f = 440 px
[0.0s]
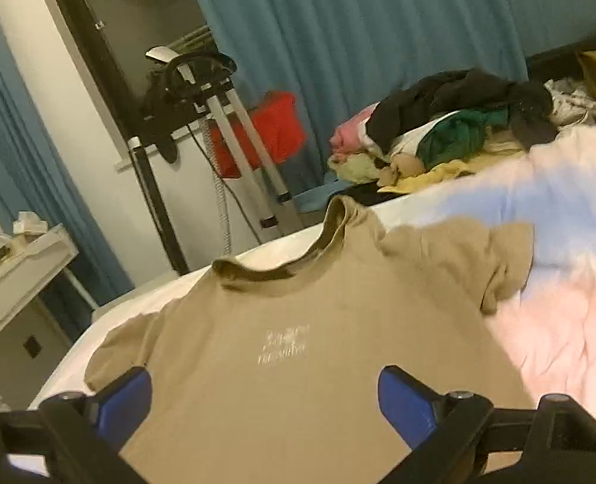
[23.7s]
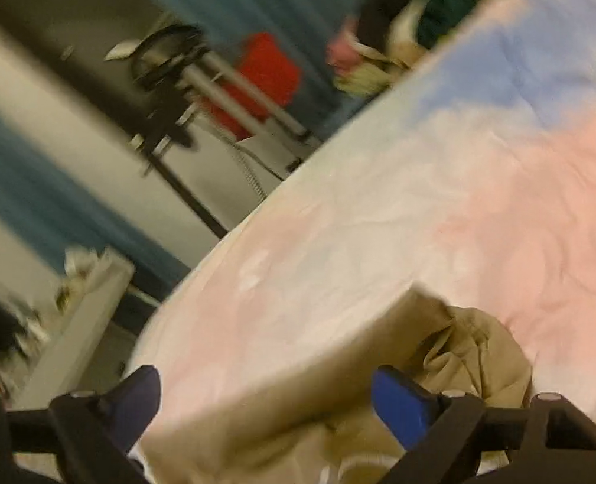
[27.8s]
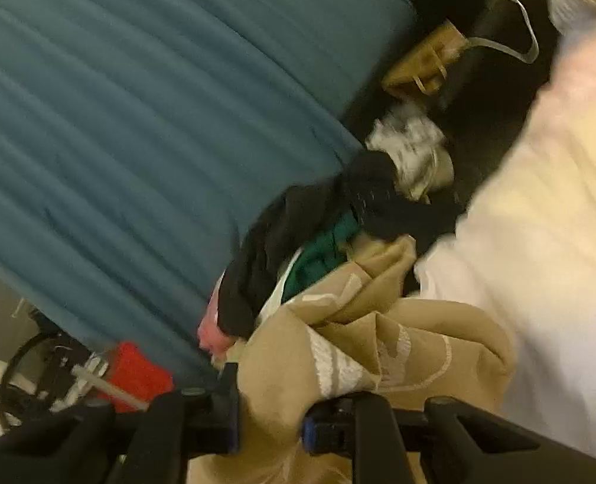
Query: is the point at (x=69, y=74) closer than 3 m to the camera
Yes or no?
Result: yes
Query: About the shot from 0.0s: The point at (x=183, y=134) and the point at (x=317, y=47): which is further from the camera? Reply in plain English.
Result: Of the point at (x=183, y=134) and the point at (x=317, y=47), the one sitting further away is the point at (x=183, y=134).
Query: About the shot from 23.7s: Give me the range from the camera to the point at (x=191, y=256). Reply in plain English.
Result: The point at (x=191, y=256) sits 2.24 m from the camera.
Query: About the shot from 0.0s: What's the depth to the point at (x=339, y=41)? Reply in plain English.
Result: In camera coordinates, the point at (x=339, y=41) has a depth of 1.54 m.
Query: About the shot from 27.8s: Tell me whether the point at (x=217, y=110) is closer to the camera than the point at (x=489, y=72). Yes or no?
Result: no
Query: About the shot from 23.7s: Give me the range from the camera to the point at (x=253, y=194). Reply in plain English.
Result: From the lens, the point at (x=253, y=194) is about 1.95 m away.
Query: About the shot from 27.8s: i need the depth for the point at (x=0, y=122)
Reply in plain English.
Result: The camera depth at the point at (x=0, y=122) is 1.20 m.
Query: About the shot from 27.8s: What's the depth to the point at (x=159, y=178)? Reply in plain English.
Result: The picture puts the point at (x=159, y=178) at a depth of 1.39 m.
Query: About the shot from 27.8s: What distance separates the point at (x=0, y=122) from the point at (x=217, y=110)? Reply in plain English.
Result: The direct distance between the point at (x=0, y=122) and the point at (x=217, y=110) works out to 0.76 m.
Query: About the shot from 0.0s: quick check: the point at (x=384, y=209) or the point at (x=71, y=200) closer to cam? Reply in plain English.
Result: The nearer to the camera, of the point at (x=384, y=209) and the point at (x=71, y=200), is the point at (x=384, y=209).
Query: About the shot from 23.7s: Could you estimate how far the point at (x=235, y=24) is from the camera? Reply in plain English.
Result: The point at (x=235, y=24) has a depth from the camera of 1.45 m.
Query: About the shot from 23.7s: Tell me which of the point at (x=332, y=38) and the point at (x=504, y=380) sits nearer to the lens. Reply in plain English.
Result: Between the point at (x=332, y=38) and the point at (x=504, y=380), the one closer to the camera is the point at (x=504, y=380).
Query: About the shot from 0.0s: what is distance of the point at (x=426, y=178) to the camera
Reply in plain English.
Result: Looking through the camera, the point at (x=426, y=178) is about 1.23 m away.
